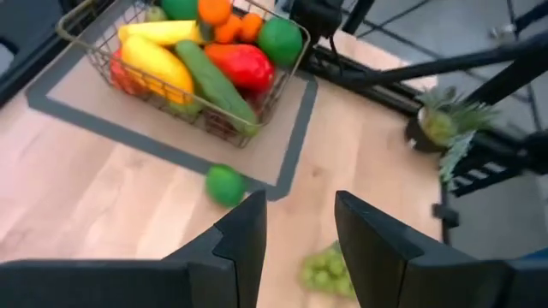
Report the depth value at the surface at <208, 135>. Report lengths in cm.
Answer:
45.4 centimeters.
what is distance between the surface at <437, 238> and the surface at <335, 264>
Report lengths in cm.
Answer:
24.2 centimeters.
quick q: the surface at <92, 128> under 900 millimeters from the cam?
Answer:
Yes.
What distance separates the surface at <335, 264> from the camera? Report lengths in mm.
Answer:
373 millimeters.
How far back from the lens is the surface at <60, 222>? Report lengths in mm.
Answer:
344 millimeters.
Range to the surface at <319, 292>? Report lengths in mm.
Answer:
396 millimeters.
